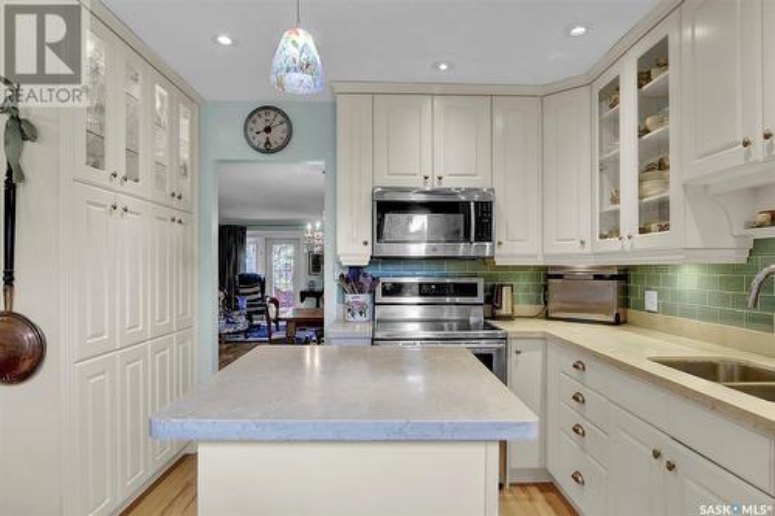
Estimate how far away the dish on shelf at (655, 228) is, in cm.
196.9
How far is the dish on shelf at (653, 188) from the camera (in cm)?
198.5
